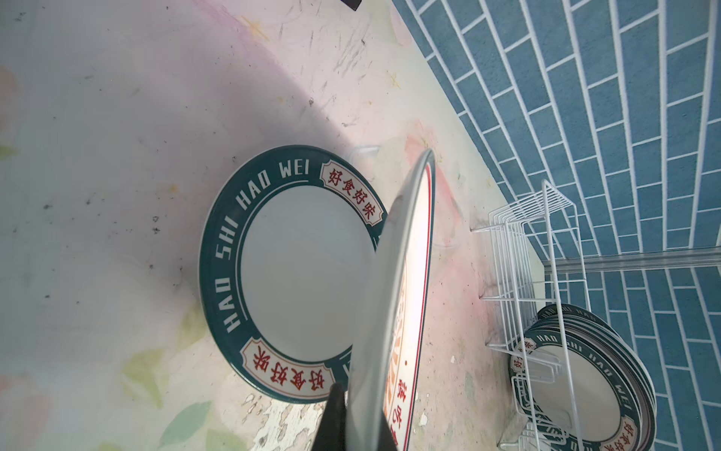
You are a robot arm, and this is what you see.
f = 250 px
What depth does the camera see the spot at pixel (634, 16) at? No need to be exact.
335 mm

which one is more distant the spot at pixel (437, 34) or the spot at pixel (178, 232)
the spot at pixel (437, 34)

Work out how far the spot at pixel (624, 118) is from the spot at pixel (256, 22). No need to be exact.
594 mm

